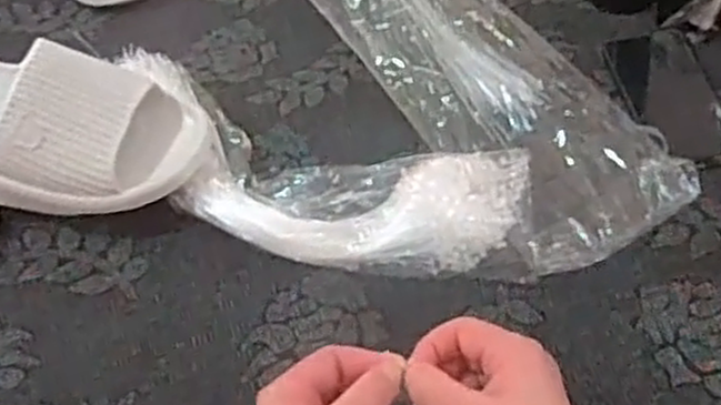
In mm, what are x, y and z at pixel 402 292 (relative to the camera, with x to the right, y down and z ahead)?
(32, 65, 648)

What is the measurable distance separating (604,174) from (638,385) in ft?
0.57

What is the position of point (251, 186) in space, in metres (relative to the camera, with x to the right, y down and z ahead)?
(-0.086, -0.013, 0.709)

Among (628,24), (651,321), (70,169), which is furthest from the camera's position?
(628,24)

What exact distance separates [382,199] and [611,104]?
21.5 cm

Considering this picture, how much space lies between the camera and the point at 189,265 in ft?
2.22

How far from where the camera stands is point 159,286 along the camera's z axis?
2.198ft

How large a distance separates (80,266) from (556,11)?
1.649 feet

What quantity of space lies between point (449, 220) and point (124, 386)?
251 millimetres

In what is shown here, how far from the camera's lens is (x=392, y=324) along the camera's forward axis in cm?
63.3

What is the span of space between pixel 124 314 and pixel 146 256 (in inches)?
2.06

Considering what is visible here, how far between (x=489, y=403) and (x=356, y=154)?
0.33 metres

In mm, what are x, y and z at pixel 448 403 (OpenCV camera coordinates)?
(47, 106, 471)

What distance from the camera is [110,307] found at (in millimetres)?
661

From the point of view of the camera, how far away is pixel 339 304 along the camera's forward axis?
64.8 centimetres

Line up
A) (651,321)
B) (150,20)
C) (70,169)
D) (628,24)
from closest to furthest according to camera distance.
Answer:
(651,321) → (70,169) → (628,24) → (150,20)

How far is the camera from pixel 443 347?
0.51m

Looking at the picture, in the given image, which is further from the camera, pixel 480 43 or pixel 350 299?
pixel 480 43

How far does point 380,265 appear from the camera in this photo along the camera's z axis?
656mm

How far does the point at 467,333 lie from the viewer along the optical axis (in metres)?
0.50

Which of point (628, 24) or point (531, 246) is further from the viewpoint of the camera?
point (628, 24)

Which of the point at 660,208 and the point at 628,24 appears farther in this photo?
the point at 628,24

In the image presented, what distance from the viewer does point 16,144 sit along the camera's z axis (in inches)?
25.87
